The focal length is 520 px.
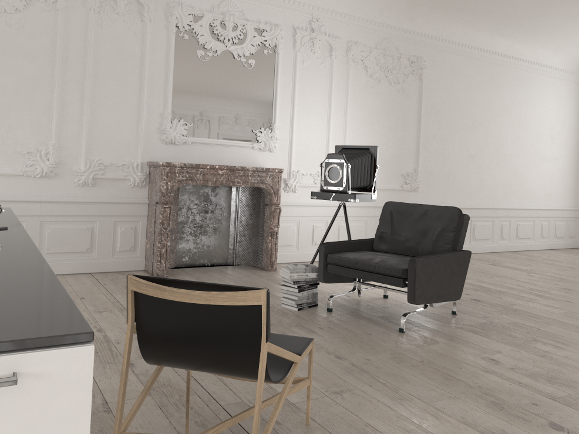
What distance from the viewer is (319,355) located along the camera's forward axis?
11.4 ft

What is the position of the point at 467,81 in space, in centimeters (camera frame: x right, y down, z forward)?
(296, -225, 844)

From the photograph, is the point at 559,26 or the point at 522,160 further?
the point at 522,160

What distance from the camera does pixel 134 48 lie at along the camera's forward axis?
566cm

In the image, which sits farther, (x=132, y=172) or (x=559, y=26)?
(x=559, y=26)

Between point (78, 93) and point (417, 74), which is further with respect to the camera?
point (417, 74)

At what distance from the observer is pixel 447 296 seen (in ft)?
14.2

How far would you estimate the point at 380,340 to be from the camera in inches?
152

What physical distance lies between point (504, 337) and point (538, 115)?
676 cm

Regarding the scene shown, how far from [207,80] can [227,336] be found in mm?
4755

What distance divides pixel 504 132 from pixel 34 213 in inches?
296

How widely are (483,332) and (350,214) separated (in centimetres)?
340

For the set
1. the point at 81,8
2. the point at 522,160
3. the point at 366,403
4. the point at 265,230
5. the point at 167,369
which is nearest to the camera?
the point at 366,403

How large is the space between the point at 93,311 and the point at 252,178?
2.46 m

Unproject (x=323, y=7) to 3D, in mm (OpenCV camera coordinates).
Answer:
(459, -2840, 6842)

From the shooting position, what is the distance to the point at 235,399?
277 centimetres

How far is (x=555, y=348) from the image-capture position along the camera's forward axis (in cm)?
388

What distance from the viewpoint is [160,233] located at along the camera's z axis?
5579 mm

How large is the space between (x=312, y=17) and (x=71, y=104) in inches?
130

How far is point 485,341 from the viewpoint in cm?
398

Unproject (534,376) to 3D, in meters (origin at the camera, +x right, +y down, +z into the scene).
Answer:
(1.52, 0.99, 3.30)

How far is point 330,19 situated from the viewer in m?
6.92

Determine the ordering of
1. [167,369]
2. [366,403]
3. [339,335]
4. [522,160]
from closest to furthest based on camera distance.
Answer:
[366,403]
[167,369]
[339,335]
[522,160]
